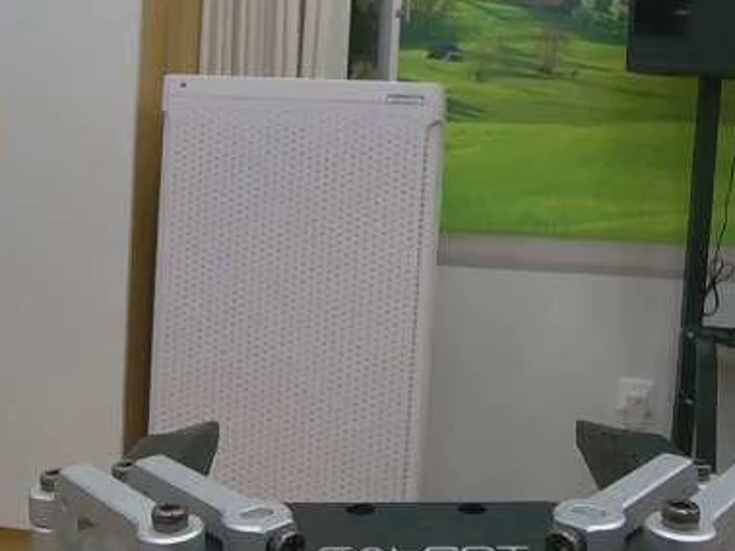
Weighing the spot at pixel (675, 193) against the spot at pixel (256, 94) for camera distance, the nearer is the spot at pixel (256, 94).
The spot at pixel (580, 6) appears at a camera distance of 6.2 ft.
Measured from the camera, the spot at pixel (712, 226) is 6.1 ft away.
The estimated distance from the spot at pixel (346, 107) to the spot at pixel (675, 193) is 3.0 ft.
